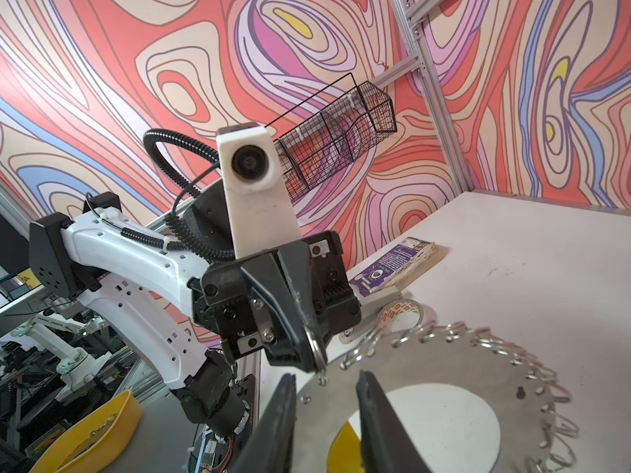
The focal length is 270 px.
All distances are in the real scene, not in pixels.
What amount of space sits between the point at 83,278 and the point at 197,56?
1.729ft

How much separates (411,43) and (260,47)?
389 millimetres

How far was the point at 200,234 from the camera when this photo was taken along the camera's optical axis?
23.6cm

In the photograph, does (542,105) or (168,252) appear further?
(542,105)

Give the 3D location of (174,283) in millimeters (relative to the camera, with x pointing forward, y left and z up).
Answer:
(299, 156, -49)

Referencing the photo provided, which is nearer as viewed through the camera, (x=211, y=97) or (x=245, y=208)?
(x=245, y=208)

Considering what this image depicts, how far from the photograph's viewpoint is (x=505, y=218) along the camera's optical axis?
0.58 metres

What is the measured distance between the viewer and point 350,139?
0.69m

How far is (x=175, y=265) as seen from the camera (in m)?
0.31

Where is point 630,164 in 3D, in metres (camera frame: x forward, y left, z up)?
(0.415, -0.513, 0.110)

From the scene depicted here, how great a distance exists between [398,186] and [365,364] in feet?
2.44

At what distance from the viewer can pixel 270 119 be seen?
0.68 m

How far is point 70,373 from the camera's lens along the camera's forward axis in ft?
3.54

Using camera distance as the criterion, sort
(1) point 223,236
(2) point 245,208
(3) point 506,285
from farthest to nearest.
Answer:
(3) point 506,285, (1) point 223,236, (2) point 245,208

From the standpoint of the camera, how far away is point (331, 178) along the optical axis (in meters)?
0.75

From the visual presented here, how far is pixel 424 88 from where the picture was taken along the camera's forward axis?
0.72 meters

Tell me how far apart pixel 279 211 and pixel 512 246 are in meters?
0.51
